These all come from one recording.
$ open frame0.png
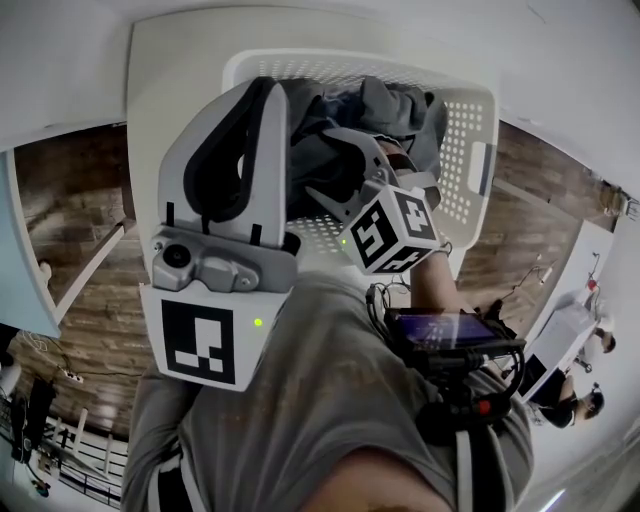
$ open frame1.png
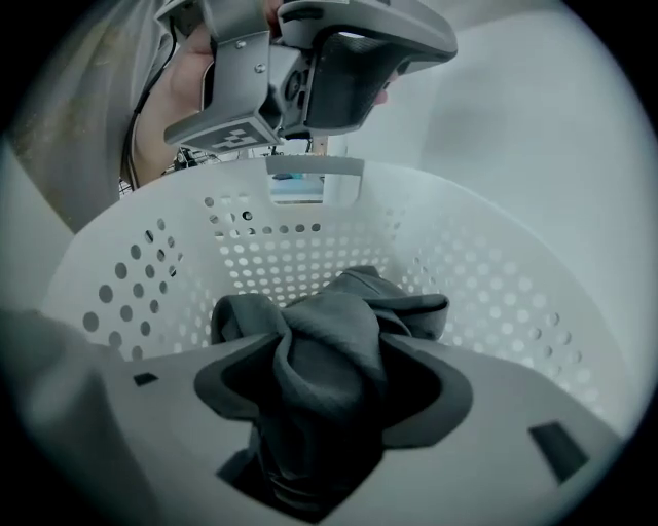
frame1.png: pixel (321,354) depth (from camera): 89 mm.
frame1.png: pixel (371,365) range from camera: 80 mm.
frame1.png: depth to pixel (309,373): 80 mm.
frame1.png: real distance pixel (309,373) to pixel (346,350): 25 mm.
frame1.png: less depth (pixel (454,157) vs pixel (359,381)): Pixel (359,381).
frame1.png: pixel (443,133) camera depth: 222 mm.
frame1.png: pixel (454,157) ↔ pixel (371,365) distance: 383 mm.
